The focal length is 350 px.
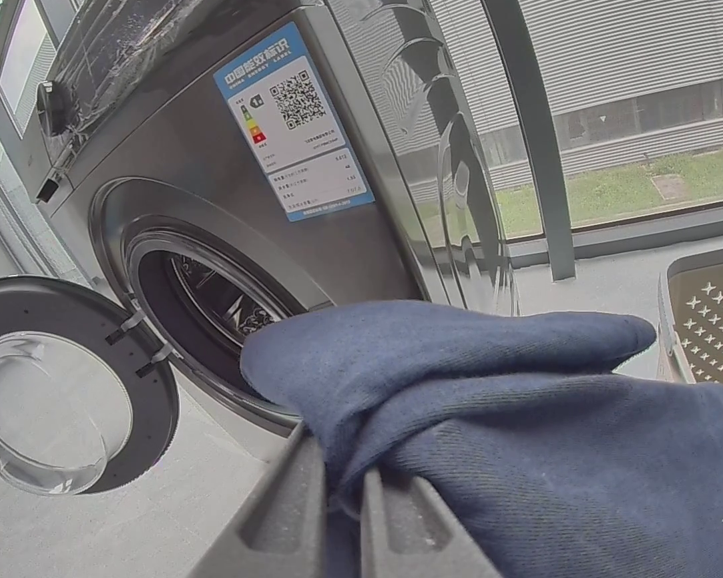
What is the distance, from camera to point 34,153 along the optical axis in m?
0.32

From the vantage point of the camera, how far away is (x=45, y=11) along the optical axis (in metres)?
0.80

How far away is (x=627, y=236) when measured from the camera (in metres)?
0.79

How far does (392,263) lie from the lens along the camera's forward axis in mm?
222

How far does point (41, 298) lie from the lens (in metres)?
0.40

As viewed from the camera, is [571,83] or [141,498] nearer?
[571,83]

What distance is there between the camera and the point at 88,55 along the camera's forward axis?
0.19 metres

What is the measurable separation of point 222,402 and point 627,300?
0.90 metres

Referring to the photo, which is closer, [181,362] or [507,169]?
[181,362]

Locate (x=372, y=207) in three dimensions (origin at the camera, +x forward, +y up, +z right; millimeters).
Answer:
(199, 47, 7)

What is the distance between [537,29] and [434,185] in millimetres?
652

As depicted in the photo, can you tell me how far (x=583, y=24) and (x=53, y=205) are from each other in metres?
1.05

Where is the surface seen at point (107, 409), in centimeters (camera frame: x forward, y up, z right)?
(47.4, -21.2, -40.7)

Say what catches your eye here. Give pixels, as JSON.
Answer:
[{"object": "blue cloth", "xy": [519, 418]}]

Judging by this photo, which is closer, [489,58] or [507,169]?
[489,58]

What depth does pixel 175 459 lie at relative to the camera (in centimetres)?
88.5

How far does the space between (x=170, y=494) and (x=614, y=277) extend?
127.9 cm

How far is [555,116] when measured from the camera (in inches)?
27.32
